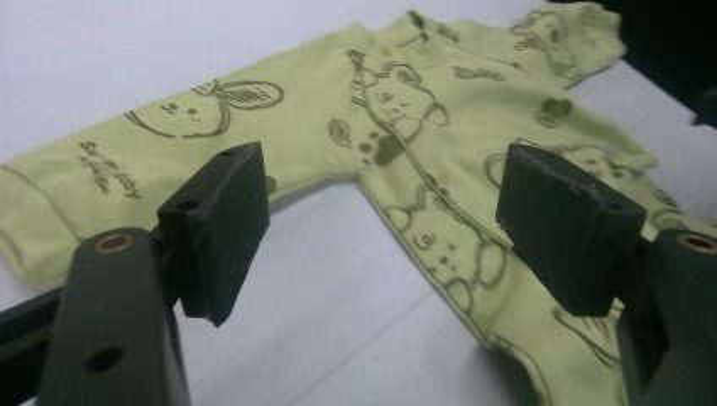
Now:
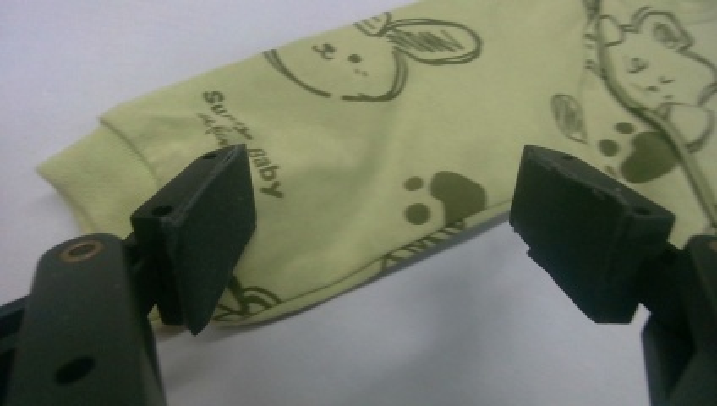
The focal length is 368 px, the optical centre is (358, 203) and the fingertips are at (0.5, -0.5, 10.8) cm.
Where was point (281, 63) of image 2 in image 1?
[138, 119]
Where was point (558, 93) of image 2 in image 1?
[334, 119]
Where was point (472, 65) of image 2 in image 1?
[276, 107]
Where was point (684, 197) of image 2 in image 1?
[407, 170]
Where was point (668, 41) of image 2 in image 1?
[407, 81]
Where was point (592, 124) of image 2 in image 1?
[355, 135]
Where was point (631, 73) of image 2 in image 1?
[382, 102]
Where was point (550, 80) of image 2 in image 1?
[328, 111]
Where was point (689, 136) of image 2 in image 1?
[404, 134]
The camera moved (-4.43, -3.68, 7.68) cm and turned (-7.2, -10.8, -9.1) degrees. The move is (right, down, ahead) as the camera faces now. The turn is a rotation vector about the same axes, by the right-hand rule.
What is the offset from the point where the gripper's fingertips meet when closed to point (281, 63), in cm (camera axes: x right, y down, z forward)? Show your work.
Match in image 1: (138, 119)
Lens distortion: small
Without the rotation = (138, 119) rotated by (7.2, 10.8, 9.1) degrees = (235, 51)
Shift in x = 235 - 281 = -46 px
Pixels from centre = 235 - 358 = -123 px
Depth = (focal length * move right - pixels from centre * move ahead) / shift = (368 * (-4.43) - (-123) * 7.68) / (-46) = (-1630.24 - (-944.64)) / (-46) = -685.6 / (-46) = 14.9 cm
Right of the camera = (x - centre x) * depth / focal length = (281 - 358) * 14.9 / 368 = -3.1 cm
Down from the camera = (y - centre y) * depth / focal length = (63 - 203) * 14.9 / 368 = -5.7 cm
From the fingertips = (right, down, depth) - fingertips = (-3.1, -5.7, 14.9) - (0.5, -0.5, 10.8) = (-3.6, -5.2, 4.1) cm
Between the fingers? no
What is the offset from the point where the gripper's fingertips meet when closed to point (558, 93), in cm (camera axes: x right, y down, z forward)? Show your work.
Match in image 1: (334, 119)
Lens distortion: small
Without the rotation = (334, 119) rotated by (7.2, 10.8, 9.1) degrees = (422, 70)
Shift in x = 422 - 558 = -136 px
Pixels from centre = 422 - 358 = 64 px
Depth = (focal length * move right - pixels from centre * move ahead) / shift = (368 * (-4.43) - 64 * 7.68) / (-136) = (-1630.24 - 491.52) / (-136) = -2121.76 / (-136) = 15.6 cm
Right of the camera = (x - centre x) * depth / focal length = (558 - 358) * 15.6 / 368 = 8.5 cm
Down from the camera = (y - centre y) * depth / focal length = (93 - 203) * 15.6 / 368 = -4.7 cm
From the fingertips = (right, down, depth) - fingertips = (8.5, -4.7, 15.6) - (0.5, -0.5, 10.8) = (8.0, -4.2, 4.8) cm
Between the fingers? no
